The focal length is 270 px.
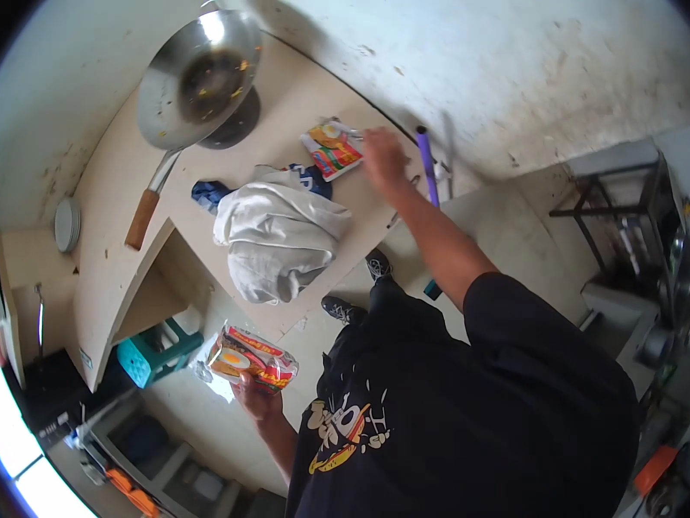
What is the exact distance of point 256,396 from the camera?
335 millimetres

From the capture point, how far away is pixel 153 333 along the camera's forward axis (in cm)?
148.2

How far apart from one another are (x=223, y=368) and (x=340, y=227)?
34.1 cm

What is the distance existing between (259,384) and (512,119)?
0.517 m

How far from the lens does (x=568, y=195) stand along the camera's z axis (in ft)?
4.072

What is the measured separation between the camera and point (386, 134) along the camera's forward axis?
468 millimetres

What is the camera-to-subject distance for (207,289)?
1435 millimetres

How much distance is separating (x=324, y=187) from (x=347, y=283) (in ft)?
2.758

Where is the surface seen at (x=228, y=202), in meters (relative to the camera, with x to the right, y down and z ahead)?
(-0.245, -0.118, 0.507)

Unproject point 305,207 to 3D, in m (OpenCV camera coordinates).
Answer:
(-0.072, -0.095, 0.480)

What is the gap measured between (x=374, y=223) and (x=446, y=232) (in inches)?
10.31

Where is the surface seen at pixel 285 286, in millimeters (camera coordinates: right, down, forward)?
(-120, 55, 521)

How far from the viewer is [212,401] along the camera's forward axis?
158.0cm

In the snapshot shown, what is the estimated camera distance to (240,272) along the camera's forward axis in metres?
0.488

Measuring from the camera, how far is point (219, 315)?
1438 mm

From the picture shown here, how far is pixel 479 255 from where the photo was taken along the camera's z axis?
1.110 feet
